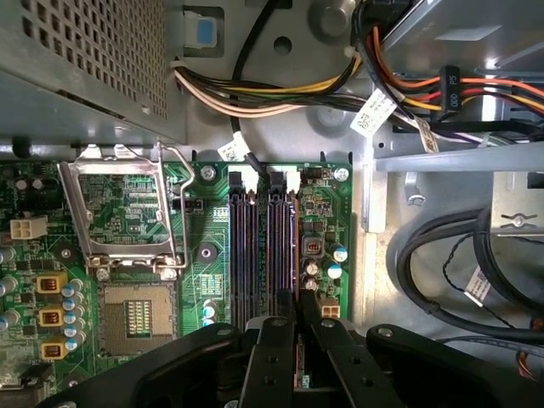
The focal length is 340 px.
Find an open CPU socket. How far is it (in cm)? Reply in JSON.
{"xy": [132, 319], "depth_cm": 18.5}
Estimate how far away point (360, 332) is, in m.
0.21
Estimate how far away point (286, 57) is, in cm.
18.6
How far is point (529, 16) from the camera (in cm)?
11.2
